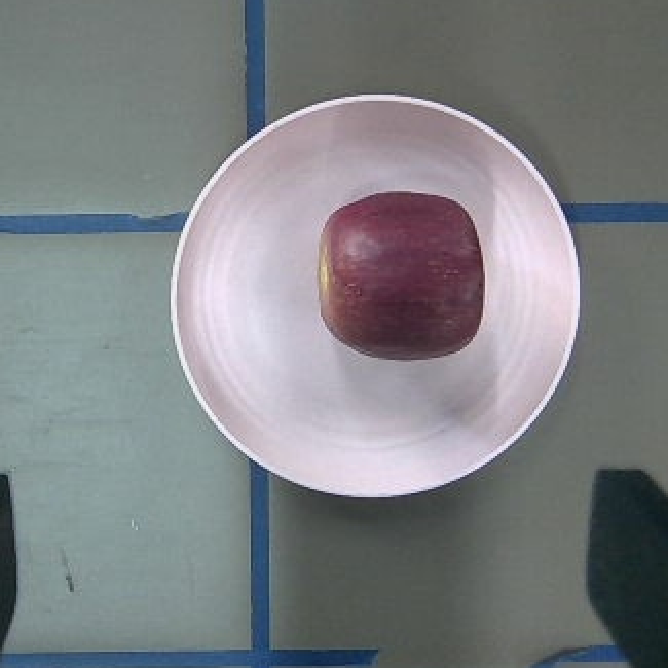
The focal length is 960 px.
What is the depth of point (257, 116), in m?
0.481
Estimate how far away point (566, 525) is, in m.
0.508
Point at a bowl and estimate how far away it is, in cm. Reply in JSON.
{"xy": [348, 422], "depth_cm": 49.5}
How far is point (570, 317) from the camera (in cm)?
46.7
